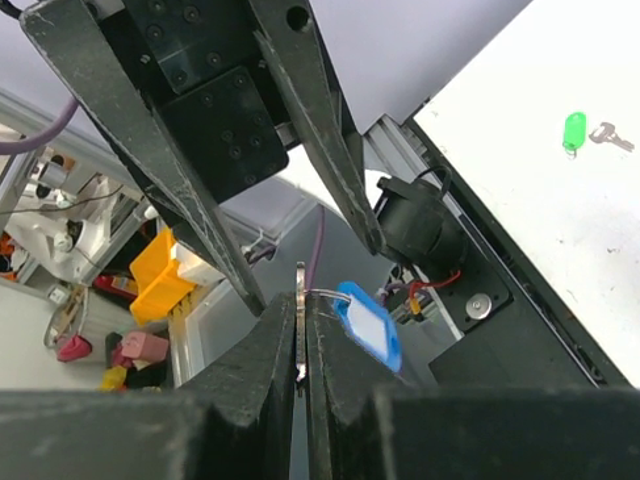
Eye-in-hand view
Between the spot at (104, 222) and the spot at (581, 336), the lens is nearest to the spot at (581, 336).
Looking through the camera, the spot at (76, 124) is about 67 cm away.
The z-distance from the camera to the spot at (178, 342) is 98 cm.
Taking the spot at (631, 176) as the reference, the spot at (90, 363) is farther away by 213 cm.
Seen from the camera, the spot at (49, 49) lies at a depth of 16 cm.
